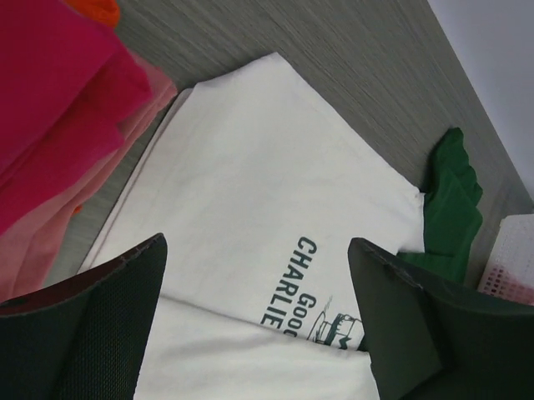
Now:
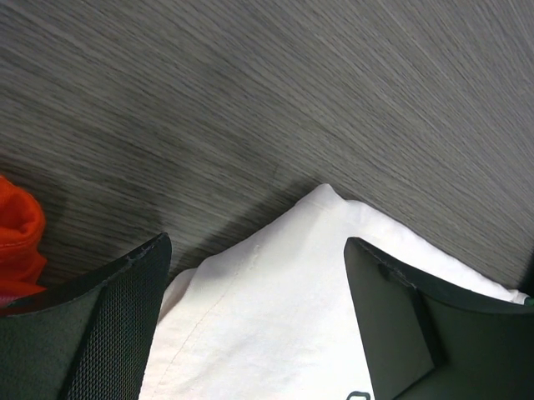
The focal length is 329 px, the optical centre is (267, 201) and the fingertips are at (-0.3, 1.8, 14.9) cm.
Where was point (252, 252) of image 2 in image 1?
[231, 87]
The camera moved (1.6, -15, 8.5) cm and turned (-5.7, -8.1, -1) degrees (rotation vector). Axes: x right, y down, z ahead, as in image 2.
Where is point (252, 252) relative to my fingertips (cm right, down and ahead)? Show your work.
In image 1: (231, 87)
Lens distortion: small
Corrected for the turn = (231, 87) rotated by (5.7, 8.1, 1) degrees = (280, 49)
Disparity in y = 49 - 252 = -203 px
Pixels from centre = 49 - 201 = -152 px
Depth = (focal length * move down - pixels from centre * move ahead) / disparity = (329 * (-15) - (-152) * 8.5) / (-203) = (-4935 - (-1292)) / (-203) = -3643 / (-203) = 17.9 cm
Right of the camera = (x - centre x) * depth / focal length = (252 - 267) * 17.9 / 329 = -0.8 cm
Down from the camera = (y - centre y) * depth / focal length = (252 - 201) * 17.9 / 329 = 2.8 cm
From the fingertips = (right, down, depth) - fingertips = (-0.8, 2.8, 17.9) - (-0.3, 1.8, 14.9) = (-0.5, 1.0, 3.0) cm
Between the fingers? no
